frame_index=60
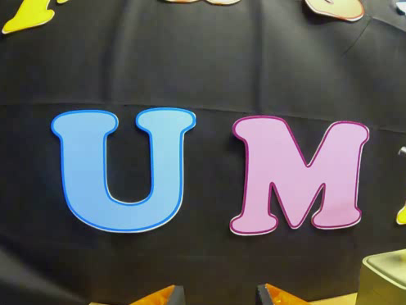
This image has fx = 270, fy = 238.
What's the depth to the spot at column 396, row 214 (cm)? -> Roughly 58.7 cm
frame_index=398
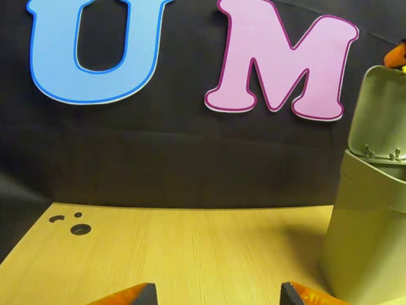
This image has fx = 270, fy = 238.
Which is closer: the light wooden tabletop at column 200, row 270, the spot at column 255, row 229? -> The light wooden tabletop at column 200, row 270
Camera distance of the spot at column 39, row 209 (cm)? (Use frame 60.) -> Roughly 51.5 cm
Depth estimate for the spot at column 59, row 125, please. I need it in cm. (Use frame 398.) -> Roughly 50.7 cm
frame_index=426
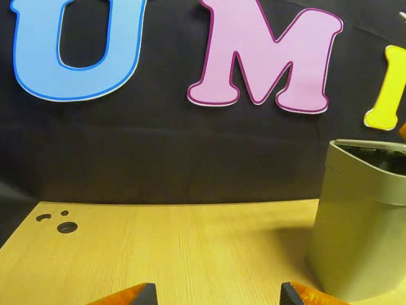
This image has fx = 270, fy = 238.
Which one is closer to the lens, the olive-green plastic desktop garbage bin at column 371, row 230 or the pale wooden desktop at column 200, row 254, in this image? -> The olive-green plastic desktop garbage bin
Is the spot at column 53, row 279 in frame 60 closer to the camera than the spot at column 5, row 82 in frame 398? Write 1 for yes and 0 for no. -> 0
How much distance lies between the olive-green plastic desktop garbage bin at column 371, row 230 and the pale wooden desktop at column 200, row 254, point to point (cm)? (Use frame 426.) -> Roughly 32.4 cm
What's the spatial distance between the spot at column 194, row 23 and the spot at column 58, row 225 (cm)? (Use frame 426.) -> Roughly 58.1 cm
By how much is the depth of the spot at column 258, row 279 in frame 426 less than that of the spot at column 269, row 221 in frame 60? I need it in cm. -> 14.6 cm
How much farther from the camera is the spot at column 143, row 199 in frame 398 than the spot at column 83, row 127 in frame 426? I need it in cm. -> 11.5 cm
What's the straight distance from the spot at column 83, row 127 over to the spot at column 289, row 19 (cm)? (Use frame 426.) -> Roughly 52.5 cm
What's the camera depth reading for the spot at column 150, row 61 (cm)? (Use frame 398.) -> Roughly 48.1 cm
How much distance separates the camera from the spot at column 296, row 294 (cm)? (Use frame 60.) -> Roughly 58.9 cm
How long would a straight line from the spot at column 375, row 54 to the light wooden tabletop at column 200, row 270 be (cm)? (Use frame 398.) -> Roughly 72.5 cm
